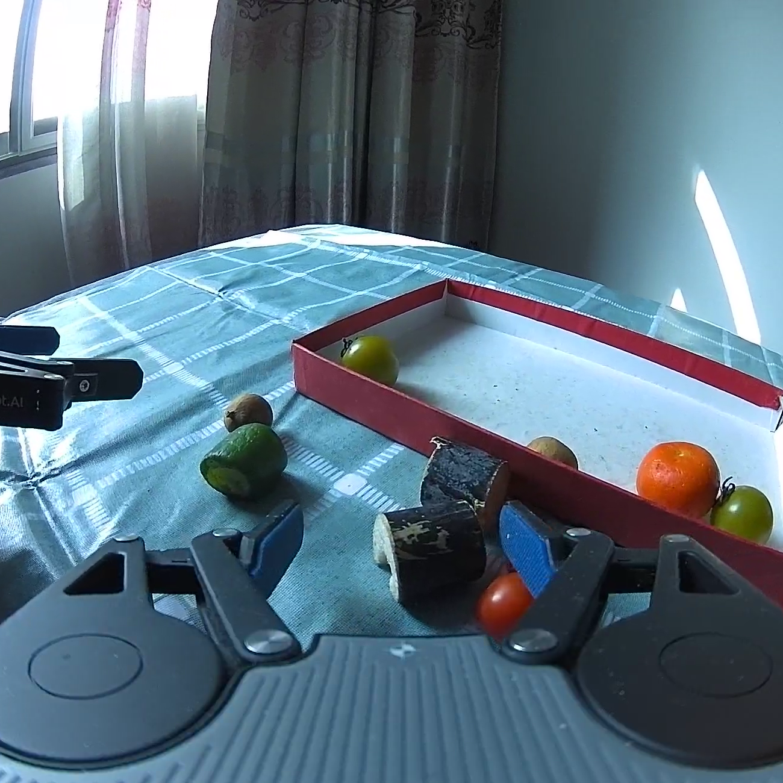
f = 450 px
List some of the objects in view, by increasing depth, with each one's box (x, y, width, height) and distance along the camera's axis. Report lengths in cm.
red cherry tomato: [475, 572, 58, 67]; 14.0 cm
dark brown cylindrical chunk: [373, 501, 113, 103]; 14.9 cm
green tomato: [711, 482, 62, 62]; 15.9 cm
dark brown cylindrical chunk: [420, 437, 90, 98]; 18.4 cm
green cucumber piece: [200, 423, 88, 76]; 18.9 cm
green tomato: [340, 335, 59, 51]; 26.5 cm
grey curtain: [57, 0, 160, 286]; 65.4 cm
grey curtain: [199, 0, 303, 248]; 92.1 cm

